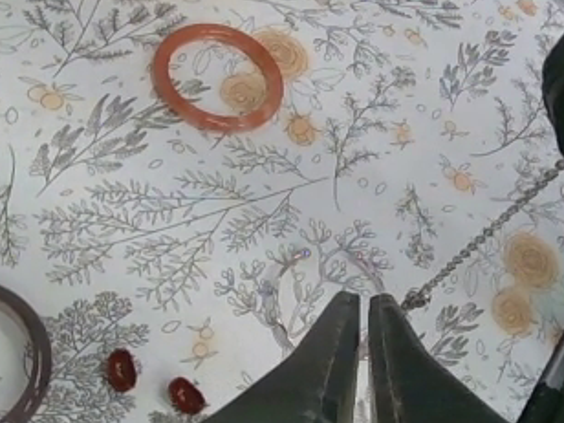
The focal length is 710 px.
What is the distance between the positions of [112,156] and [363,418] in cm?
18.5

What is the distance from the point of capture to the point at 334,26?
1.560 ft

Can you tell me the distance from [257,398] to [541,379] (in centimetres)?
34.4

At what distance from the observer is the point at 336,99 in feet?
1.458

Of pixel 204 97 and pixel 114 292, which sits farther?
pixel 204 97

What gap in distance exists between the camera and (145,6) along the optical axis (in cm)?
43.5

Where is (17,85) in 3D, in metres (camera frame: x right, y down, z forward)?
(-0.134, -0.065, 0.385)

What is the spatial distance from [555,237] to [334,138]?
158 mm

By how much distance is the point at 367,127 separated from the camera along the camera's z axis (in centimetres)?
44.1

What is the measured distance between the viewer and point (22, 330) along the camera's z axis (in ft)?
1.065

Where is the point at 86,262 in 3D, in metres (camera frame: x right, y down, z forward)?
(-0.091, 0.024, 0.349)

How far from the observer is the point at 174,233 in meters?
0.369

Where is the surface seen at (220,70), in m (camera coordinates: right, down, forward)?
(-0.035, -0.083, 0.428)

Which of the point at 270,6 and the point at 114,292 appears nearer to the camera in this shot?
the point at 114,292

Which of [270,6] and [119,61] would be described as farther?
[270,6]

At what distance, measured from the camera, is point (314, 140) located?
424 millimetres

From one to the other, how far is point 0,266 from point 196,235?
0.298 feet

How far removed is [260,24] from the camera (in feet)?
1.497

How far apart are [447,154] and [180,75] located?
0.564 ft

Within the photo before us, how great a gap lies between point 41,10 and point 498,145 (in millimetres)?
291

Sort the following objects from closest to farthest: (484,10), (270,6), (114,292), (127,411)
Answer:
(127,411)
(114,292)
(270,6)
(484,10)

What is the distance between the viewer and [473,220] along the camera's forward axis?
0.431 metres

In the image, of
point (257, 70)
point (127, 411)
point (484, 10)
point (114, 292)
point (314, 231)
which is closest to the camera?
point (127, 411)
